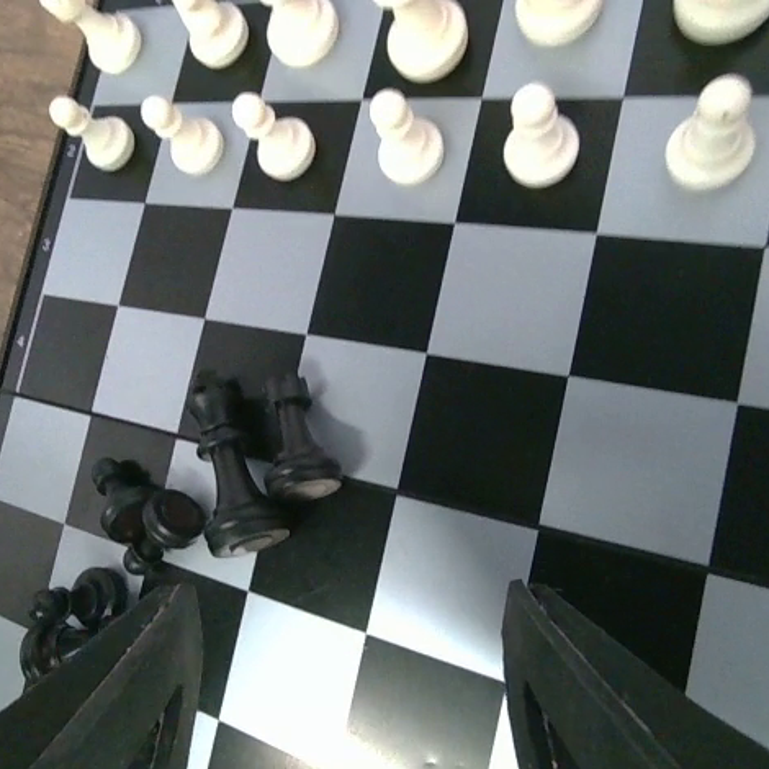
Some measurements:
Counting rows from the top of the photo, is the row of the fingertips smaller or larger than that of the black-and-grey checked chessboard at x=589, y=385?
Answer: Larger.
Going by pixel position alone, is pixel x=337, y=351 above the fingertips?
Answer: Yes.
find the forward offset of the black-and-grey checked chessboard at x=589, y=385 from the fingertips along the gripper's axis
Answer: About 0.05 m.
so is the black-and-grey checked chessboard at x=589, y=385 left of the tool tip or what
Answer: no
